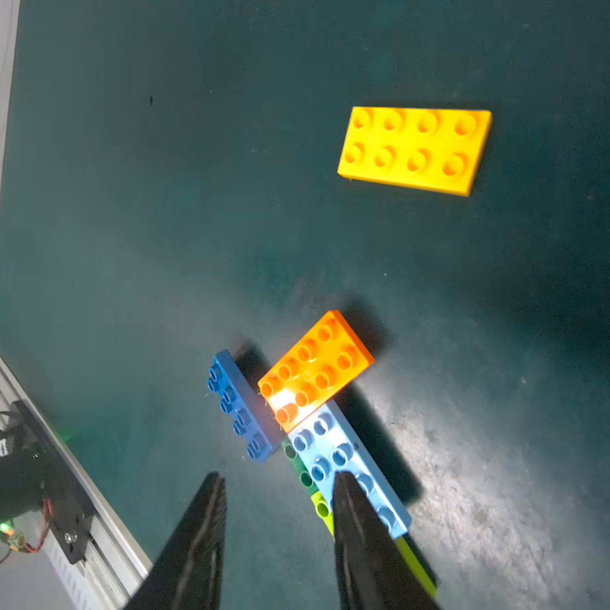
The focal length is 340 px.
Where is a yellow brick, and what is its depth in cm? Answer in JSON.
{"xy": [405, 147], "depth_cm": 16.6}
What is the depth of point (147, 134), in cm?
29.7
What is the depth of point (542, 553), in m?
0.145
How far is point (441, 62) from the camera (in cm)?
16.8
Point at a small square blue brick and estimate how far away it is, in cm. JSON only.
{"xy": [256, 426], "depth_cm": 20.2}
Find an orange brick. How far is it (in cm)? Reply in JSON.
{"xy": [328, 359], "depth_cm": 18.1}
